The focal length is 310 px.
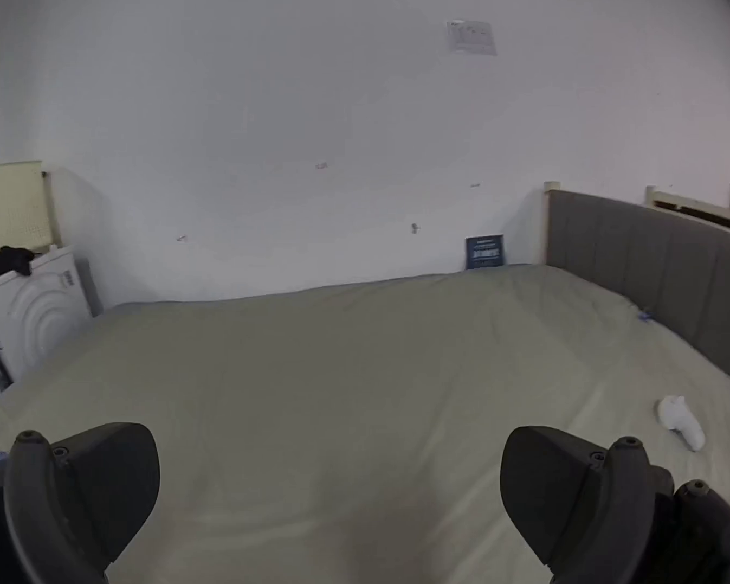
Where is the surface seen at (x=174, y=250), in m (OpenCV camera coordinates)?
(-0.824, -0.177, 1.162)

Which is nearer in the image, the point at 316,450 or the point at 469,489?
the point at 469,489

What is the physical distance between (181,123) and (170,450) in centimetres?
118.8

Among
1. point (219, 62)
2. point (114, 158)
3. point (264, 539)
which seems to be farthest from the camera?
point (114, 158)

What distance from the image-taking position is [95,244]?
1.116 m

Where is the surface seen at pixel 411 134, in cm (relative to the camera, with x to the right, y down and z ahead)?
(18.8, -59.5, 107.2)

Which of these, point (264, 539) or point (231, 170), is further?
point (231, 170)

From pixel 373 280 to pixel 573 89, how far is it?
4.235ft

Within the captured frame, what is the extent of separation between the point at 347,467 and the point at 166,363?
0.583 meters

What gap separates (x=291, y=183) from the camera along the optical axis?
3.627 ft

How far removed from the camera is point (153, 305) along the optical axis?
1115 millimetres

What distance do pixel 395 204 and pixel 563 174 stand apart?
79.2 cm

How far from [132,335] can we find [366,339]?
2.644 ft

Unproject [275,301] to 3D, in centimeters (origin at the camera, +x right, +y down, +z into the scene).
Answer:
(-32.0, 3.6, 107.3)

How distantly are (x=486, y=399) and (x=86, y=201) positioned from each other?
1769mm

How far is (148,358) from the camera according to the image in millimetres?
722

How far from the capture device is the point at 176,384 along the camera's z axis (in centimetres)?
62.0

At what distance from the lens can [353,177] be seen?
1.115 meters

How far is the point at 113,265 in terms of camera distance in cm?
116.3

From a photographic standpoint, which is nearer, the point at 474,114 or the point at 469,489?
the point at 469,489

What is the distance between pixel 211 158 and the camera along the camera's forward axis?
104.5cm

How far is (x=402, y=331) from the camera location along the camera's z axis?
801 millimetres

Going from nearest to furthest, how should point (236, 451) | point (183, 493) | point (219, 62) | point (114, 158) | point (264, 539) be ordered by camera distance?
1. point (264, 539)
2. point (183, 493)
3. point (236, 451)
4. point (219, 62)
5. point (114, 158)
